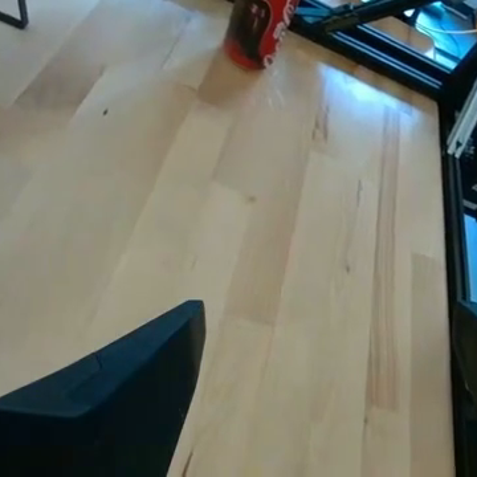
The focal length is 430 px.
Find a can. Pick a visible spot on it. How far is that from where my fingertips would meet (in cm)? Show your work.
Where the fingertips would meet: pixel (328, 318), depth ≈ 11.0 cm
Can: pixel (260, 20), depth ≈ 46.9 cm
Forward = object depth - fingertip depth = 46.9 - 11.0 = 35.9 cm
Right of the fingertips ≈ -4.1 cm
Down from the fingertips ≈ -26.4 cm
Straight-line distance = √(forward² + right² + down²) = √(35.9² + (-4.1)² + (-26.4)²) = 44.8 cm
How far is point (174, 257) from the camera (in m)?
0.370
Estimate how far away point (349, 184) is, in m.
0.496
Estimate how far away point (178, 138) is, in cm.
43.5
